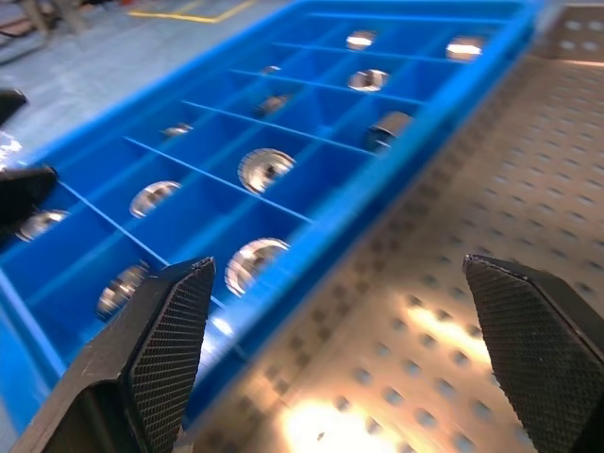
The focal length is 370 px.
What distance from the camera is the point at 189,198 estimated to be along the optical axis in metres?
0.25

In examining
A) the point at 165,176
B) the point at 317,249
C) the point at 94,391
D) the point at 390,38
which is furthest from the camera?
the point at 390,38

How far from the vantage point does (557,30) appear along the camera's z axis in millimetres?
310

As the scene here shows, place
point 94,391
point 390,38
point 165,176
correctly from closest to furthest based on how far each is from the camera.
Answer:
point 94,391
point 165,176
point 390,38

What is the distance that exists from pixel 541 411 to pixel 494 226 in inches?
6.56

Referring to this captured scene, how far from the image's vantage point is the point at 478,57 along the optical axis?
24.3 centimetres

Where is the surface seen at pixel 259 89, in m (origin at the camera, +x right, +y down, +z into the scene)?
(-0.035, -0.119, 0.322)

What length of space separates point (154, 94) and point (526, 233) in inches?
11.54

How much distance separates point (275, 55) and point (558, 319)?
36.9 centimetres

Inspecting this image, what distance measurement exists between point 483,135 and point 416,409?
196 mm

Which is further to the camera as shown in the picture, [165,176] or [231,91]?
[231,91]

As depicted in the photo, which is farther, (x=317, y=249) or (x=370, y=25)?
(x=370, y=25)

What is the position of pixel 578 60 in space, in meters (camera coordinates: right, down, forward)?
(0.236, -0.139, 0.310)

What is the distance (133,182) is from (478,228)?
0.23 metres

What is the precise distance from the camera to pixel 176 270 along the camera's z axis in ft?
0.28

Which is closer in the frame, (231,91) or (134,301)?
(134,301)

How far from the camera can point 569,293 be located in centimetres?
7.2

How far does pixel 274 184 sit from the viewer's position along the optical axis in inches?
8.96

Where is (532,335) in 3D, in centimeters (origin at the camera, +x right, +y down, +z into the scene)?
(4.7, 2.2, 7.3)

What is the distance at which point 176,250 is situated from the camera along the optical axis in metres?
0.25

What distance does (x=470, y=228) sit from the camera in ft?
0.72

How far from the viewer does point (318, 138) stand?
246 millimetres

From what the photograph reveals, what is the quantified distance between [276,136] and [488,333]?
211 mm
